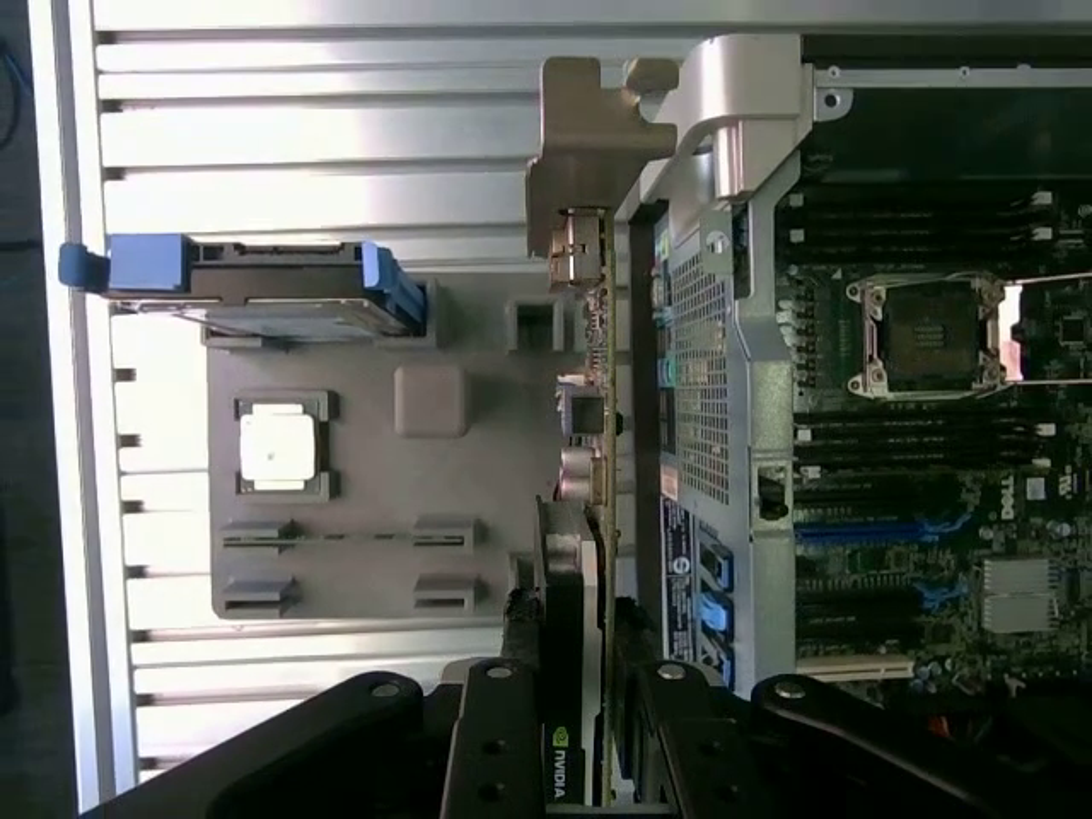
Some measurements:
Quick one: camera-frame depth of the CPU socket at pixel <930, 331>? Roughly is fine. 16 in
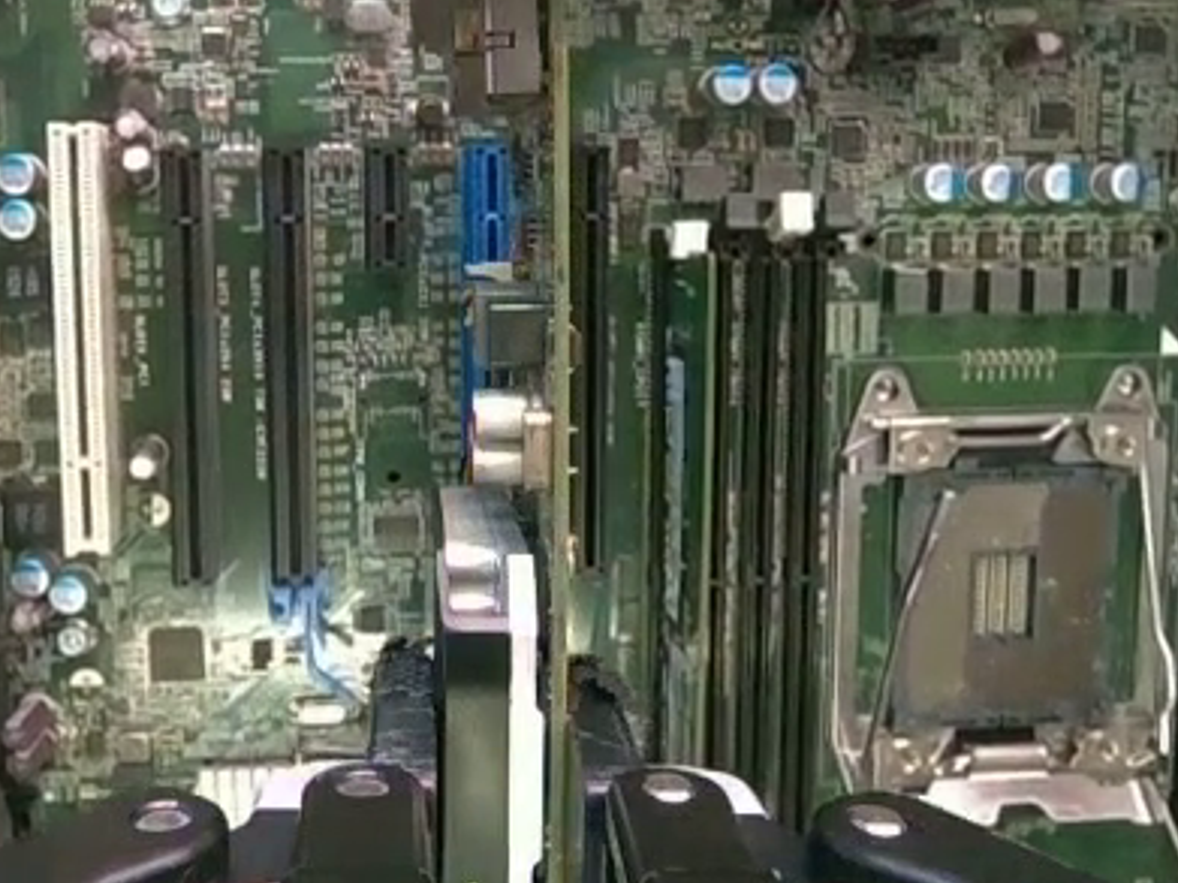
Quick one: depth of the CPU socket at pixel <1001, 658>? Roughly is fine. 10 in
